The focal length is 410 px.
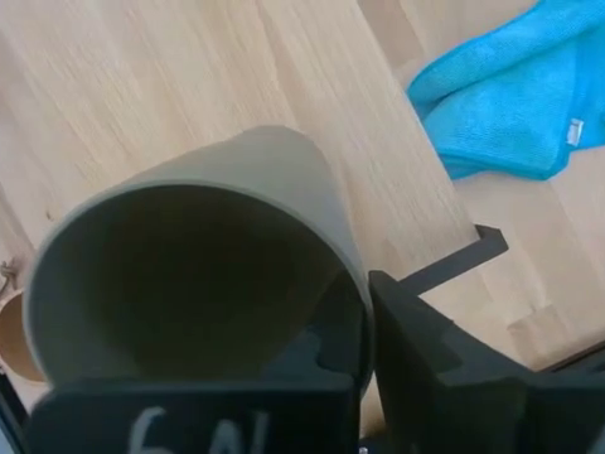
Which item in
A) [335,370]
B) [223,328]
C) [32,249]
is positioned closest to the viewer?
[335,370]

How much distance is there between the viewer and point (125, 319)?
12.7cm

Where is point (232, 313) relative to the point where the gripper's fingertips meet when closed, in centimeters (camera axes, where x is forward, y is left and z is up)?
(5.2, 4.3, -1.5)

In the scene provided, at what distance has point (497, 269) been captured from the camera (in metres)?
0.373

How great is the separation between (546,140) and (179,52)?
0.950ft

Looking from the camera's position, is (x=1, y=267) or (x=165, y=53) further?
(x=1, y=267)

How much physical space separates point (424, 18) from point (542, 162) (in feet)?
0.546

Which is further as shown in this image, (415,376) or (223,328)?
(223,328)

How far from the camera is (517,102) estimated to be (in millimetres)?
329

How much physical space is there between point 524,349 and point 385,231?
0.779ft

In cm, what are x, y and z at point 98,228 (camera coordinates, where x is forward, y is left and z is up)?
(11.4, 5.5, -0.1)

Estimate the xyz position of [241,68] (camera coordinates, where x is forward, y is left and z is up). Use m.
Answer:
(0.247, 0.036, 0.094)

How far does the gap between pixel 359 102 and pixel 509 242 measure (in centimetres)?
22.2

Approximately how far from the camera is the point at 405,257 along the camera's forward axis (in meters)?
0.240

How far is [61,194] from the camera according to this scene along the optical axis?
417 mm

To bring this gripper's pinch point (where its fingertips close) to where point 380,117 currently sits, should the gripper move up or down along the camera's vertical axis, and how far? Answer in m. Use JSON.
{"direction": "up", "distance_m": 0.082}

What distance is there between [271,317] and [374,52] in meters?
0.165

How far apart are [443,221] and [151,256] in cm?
16.2

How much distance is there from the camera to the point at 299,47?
0.242 m

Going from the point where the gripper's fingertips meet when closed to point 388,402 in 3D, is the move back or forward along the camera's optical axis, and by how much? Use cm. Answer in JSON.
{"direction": "back", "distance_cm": 2.6}

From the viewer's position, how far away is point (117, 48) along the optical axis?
25.5cm

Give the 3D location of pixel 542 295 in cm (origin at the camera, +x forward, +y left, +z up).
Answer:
(37.0, -22.2, -6.4)

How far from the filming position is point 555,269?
1.204 feet

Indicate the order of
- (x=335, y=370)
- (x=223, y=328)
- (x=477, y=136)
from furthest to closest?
(x=477, y=136) → (x=223, y=328) → (x=335, y=370)

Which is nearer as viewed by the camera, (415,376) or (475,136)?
(415,376)

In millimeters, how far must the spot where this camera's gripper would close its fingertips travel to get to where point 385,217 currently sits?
138

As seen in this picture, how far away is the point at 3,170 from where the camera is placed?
0.423m
